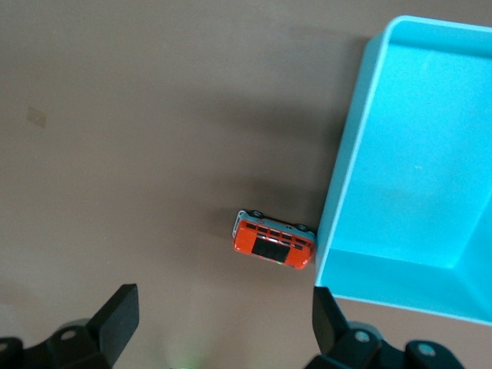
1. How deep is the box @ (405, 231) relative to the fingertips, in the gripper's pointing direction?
Around 27.5 cm to go.
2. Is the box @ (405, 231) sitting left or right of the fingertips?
The answer is right.
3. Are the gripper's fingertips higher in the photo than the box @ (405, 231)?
No.
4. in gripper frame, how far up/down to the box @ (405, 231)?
Shift 4.1 cm down.
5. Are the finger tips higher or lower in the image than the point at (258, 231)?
In the image, the finger tips appear lower than the point at (258, 231).
